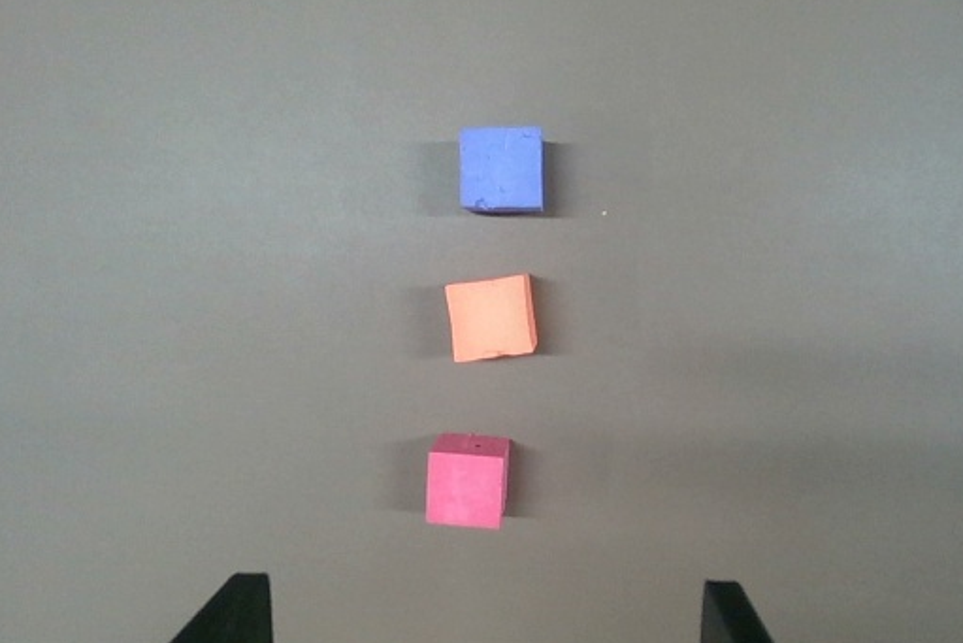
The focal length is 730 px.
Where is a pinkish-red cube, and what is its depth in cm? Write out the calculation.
Location: (466, 483)
Edges: (463, 527), (471, 435)
Apparent size = sqrt((471 - 463)**2 + (527 - 435)**2) = 92 px
Physical size ~ 7.5 cm
Depth = focal length * physical size / apparent size = 730 * 7.5 / 92 = 59.5 cm
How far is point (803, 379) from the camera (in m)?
0.614
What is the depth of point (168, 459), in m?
0.641
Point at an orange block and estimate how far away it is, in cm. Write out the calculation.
Location: (492, 321)
Edges: (448, 323), (534, 313)
Apparent size = sqrt((534 - 448)**2 + (323 - 313)**2) = 87 px
Physical size ~ 6.6 cm
Depth = focal length * physical size / apparent size = 730 * 6.6 / 87 = 55.4 cm
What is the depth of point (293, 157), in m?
0.605
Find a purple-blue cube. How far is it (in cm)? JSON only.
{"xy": [504, 170], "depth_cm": 54.6}
